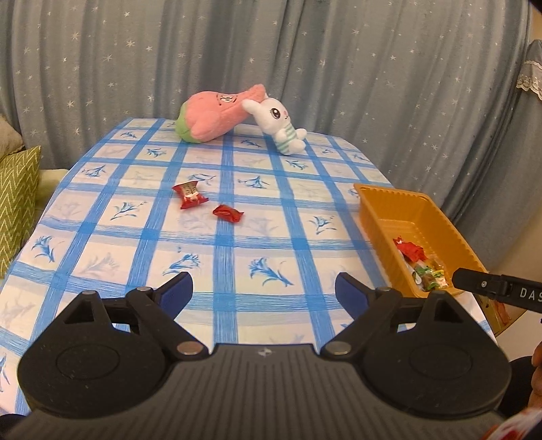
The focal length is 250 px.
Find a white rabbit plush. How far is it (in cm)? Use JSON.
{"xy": [270, 113], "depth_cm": 57.3}
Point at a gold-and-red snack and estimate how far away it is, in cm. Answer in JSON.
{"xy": [190, 197], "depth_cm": 41.4}
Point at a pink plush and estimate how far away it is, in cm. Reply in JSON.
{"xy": [207, 115], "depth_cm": 56.0}
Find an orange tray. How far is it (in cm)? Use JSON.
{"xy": [390, 213], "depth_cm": 49.5}
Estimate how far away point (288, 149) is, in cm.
63.1
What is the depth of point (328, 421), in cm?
3.6
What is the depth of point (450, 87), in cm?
80.6
